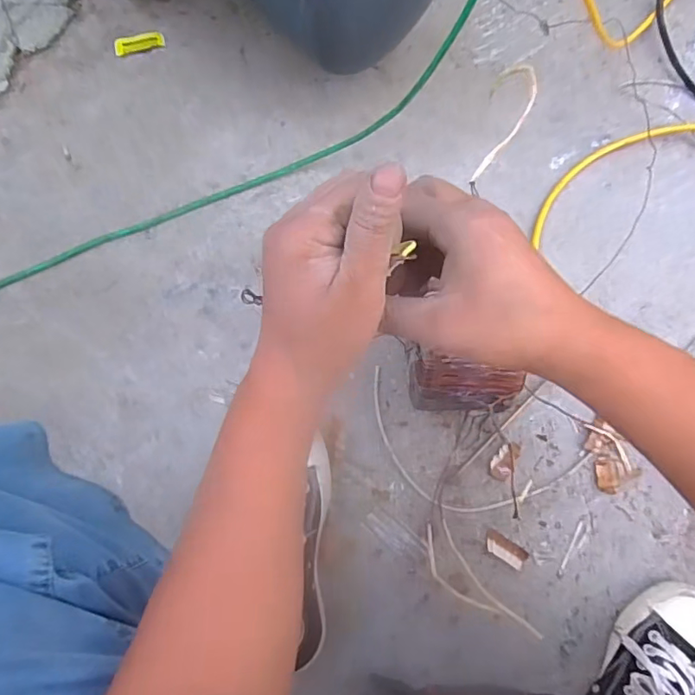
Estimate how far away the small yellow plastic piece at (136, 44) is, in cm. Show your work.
Opposite edges: (114, 49), (164, 37)
True size: about 7.2 cm
Size in the image = sqrt((164 - 114)^2 + (49 - 37)^2) = 51 px
Focal length: about 520 px
Depth = focal length * true size / size in the image = 520 * 7.2 / 51 = 73.4 cm
